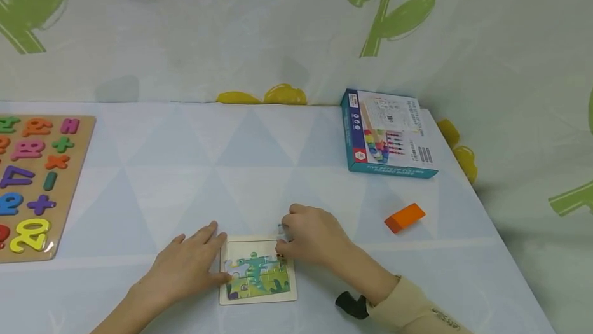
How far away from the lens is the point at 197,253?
356 mm

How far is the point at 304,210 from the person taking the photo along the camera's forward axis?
0.419 m

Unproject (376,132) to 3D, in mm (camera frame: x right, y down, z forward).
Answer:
(159, -76, 608)

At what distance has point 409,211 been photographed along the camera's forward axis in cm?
51.9

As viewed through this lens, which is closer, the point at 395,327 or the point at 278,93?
the point at 395,327

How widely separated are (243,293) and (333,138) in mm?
368

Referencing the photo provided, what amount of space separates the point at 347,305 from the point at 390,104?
47.1 centimetres

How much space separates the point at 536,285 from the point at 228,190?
1.802ft

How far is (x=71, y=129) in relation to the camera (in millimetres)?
521

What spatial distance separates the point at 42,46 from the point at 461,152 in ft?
2.586

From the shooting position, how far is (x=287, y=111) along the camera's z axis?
2.136ft

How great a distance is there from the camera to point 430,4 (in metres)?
0.550

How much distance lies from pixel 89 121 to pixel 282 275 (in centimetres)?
46.9

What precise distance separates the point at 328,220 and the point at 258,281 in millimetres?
148

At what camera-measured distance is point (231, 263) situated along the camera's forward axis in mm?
427

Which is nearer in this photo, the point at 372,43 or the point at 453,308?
the point at 453,308

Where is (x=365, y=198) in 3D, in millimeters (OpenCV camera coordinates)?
(126, 66, 551)

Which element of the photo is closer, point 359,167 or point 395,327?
point 395,327

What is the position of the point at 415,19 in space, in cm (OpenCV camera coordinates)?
(21.6, -29.7, 57.2)

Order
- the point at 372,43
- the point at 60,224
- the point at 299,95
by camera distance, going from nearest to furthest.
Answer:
the point at 60,224 < the point at 372,43 < the point at 299,95

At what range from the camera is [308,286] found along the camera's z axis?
0.430 metres

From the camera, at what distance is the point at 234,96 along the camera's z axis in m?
0.626

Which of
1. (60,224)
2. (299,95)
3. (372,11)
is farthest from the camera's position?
(299,95)
